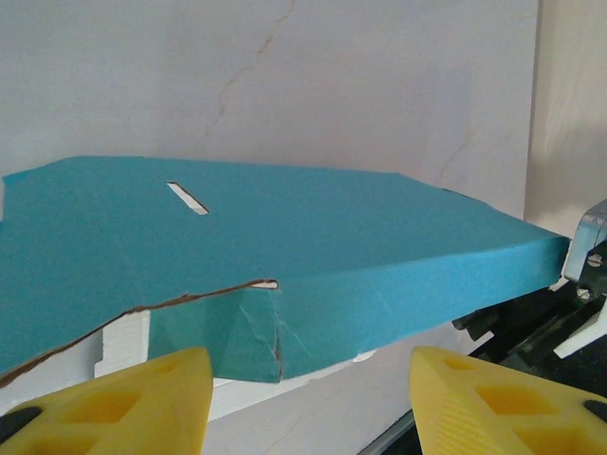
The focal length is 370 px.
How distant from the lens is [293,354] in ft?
0.346

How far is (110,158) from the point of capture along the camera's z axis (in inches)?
7.93

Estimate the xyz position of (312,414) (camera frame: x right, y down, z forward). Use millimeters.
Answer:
(8, 174, 343)

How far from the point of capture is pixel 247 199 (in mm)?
166

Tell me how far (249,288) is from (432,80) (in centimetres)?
38.0

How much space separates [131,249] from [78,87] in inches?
5.22

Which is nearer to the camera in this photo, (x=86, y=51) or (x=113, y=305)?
(x=113, y=305)

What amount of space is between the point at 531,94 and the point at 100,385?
0.690 metres

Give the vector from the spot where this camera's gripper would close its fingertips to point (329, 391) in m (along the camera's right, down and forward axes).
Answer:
(0.023, 0.122, 0.261)

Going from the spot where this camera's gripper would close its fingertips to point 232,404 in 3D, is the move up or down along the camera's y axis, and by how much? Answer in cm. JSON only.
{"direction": "down", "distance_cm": 10.0}

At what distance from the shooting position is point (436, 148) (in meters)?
0.422

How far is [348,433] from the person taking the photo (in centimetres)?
38.3

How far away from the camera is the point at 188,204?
0.150 m

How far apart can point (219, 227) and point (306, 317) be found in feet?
0.154

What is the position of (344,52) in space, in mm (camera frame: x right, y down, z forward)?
(34, -146, 312)

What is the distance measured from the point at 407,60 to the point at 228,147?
0.727ft

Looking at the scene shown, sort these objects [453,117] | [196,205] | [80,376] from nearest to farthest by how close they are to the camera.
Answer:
[196,205] → [80,376] → [453,117]

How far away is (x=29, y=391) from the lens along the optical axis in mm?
195

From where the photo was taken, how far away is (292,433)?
0.329 meters

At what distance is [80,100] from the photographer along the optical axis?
19.3cm

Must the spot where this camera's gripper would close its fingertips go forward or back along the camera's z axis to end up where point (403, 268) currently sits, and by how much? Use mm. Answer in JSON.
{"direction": "forward", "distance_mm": 35}

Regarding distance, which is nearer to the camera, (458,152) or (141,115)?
(141,115)

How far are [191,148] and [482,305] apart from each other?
0.187 metres

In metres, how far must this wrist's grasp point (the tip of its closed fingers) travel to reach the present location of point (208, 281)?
0.034

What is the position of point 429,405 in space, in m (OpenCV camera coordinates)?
(0.027, 0.039, 0.081)

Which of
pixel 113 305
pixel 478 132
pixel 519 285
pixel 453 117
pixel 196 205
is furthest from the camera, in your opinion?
pixel 478 132

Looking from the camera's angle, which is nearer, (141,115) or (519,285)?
(519,285)
